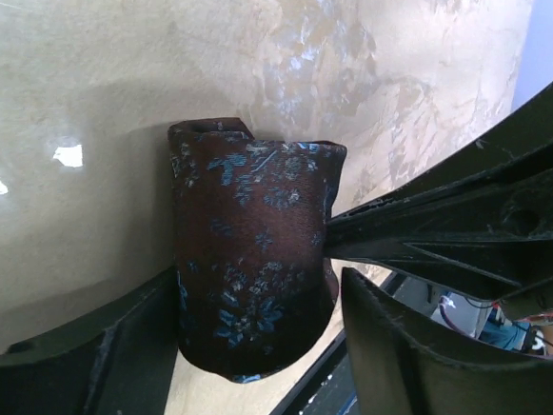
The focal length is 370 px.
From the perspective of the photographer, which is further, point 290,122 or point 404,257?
point 290,122

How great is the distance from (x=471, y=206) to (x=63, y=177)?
0.127 metres

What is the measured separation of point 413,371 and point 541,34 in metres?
0.707

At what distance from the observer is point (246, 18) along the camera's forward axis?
144 mm

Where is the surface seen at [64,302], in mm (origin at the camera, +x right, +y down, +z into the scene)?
(-68, 30, 118)

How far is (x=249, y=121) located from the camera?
0.160m

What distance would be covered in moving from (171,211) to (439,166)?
10.0cm

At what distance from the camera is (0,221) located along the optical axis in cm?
10.0

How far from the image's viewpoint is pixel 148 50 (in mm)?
119

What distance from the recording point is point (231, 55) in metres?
0.144

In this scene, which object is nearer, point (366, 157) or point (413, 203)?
point (413, 203)

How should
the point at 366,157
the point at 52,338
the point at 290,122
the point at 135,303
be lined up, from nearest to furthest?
1. the point at 52,338
2. the point at 135,303
3. the point at 290,122
4. the point at 366,157

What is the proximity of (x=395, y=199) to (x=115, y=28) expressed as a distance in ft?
0.359

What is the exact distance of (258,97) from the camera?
161mm

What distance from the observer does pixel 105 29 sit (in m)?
0.107

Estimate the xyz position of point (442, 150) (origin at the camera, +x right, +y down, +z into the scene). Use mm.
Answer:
(169, -58, 374)

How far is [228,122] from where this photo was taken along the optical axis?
0.145 metres

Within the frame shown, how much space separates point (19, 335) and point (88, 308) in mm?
20

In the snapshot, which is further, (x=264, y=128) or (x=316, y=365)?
(x=316, y=365)

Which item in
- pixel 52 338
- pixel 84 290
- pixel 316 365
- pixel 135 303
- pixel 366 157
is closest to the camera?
pixel 52 338

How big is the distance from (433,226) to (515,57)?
1.788ft

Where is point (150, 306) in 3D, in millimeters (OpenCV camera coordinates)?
(-35, 28, 105)

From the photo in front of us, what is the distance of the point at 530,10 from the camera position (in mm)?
530
